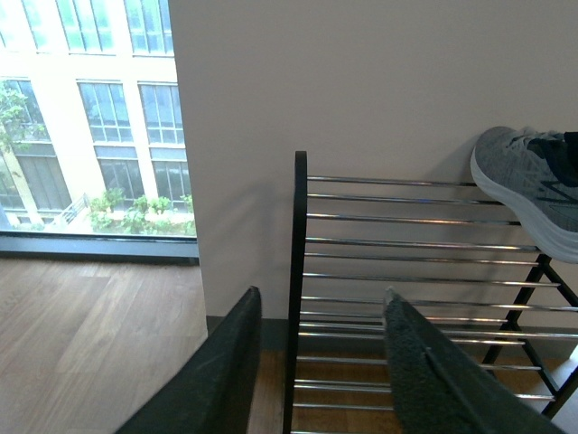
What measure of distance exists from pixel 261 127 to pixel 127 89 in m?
0.643

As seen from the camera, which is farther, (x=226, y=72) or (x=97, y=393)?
(x=97, y=393)

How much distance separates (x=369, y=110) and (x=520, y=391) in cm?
70.5

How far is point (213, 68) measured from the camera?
514mm

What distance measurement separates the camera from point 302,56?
0.503 m

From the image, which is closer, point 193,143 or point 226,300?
point 193,143

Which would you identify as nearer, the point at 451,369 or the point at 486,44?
the point at 451,369

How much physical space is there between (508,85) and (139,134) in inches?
38.04

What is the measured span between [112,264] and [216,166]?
0.707 m

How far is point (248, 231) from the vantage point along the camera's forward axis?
66.9 centimetres

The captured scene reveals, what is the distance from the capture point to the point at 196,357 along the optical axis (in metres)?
0.071

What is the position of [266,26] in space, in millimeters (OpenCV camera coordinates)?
(-29, -263, 483)

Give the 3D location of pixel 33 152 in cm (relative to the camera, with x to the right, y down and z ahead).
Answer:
(-81.0, -22.1, 113.5)

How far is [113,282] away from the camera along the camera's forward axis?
1047 millimetres

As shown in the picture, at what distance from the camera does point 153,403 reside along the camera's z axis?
0.060 m

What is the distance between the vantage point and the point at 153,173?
1.170 m

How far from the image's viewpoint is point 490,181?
49.3 centimetres
